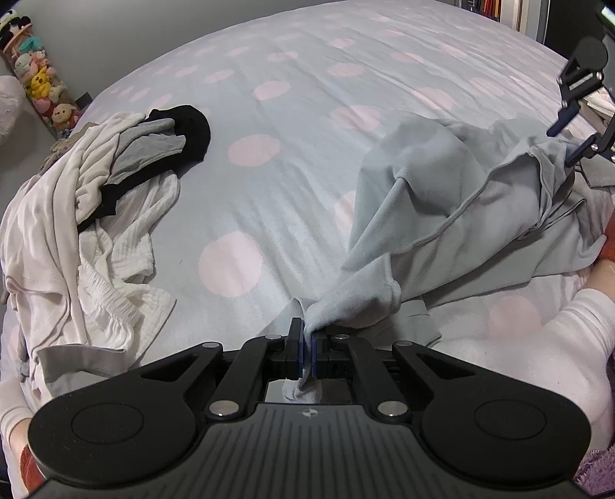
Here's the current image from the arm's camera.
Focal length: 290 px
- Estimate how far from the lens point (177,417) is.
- 5 cm
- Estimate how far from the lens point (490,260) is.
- 24 cm
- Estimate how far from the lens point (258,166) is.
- 34 cm
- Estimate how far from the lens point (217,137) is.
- 40 cm
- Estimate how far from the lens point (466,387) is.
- 6 cm
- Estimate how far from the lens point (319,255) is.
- 26 cm
